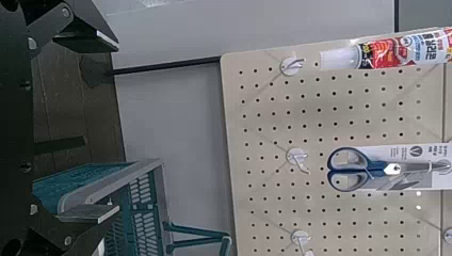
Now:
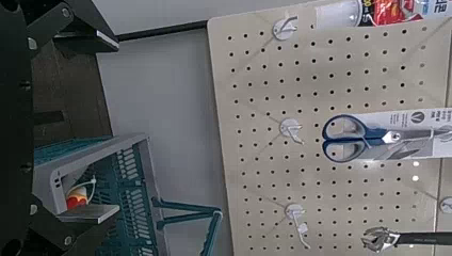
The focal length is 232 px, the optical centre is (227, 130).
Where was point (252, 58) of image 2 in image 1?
[261, 90]
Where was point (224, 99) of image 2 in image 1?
[234, 128]
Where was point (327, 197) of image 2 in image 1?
[333, 225]
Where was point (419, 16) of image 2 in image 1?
[412, 62]
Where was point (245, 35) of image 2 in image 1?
[255, 70]
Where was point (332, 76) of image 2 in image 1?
[335, 109]
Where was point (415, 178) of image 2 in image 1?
[417, 208]
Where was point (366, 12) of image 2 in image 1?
[365, 57]
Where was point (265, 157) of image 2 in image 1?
[273, 183]
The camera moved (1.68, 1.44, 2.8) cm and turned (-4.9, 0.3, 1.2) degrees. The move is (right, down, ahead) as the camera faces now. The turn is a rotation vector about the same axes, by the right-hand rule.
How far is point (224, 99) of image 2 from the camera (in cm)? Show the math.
In image 1: (234, 128)
Lens distortion: small
Corrected for the turn = (234, 128) rotated by (4.9, -0.3, -1.2) degrees = (233, 108)
Parallax in x = 233 - 224 = 9 px, too small to triangulate
Depth ~ 44.5 cm
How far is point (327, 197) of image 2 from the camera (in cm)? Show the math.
In image 1: (333, 225)
Lens distortion: small
Corrected for the turn = (333, 225) rotated by (4.9, -0.3, -1.2) degrees = (330, 200)
Parallax in x = 330 - 327 = 3 px, too small to triangulate
Depth ~ 45.6 cm
